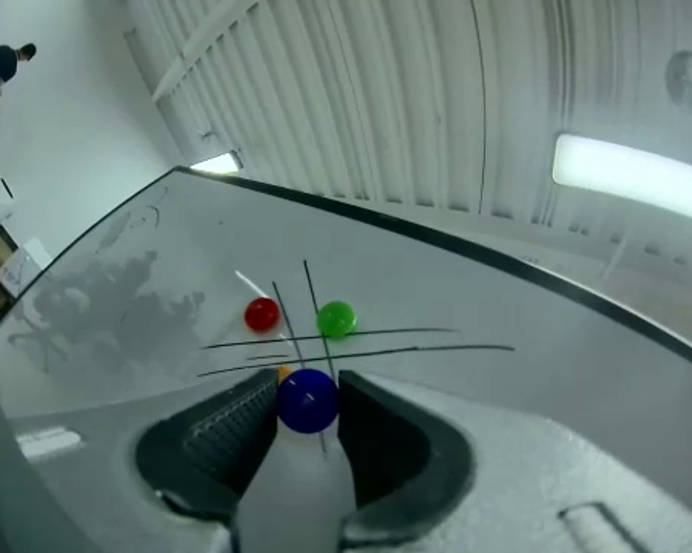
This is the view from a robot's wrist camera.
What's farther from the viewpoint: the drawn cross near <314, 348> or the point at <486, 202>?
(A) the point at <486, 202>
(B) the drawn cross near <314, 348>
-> (A)
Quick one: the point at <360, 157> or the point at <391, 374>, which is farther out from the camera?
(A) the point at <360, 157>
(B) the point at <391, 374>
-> (A)
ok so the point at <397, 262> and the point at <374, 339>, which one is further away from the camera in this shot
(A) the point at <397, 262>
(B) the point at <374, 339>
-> (A)
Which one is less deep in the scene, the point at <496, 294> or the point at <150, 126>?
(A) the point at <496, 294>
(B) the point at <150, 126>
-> (A)
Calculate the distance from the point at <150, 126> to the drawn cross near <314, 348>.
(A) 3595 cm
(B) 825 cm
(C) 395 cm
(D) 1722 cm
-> (C)
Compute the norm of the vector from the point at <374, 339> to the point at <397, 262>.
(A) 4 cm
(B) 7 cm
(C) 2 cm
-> (B)
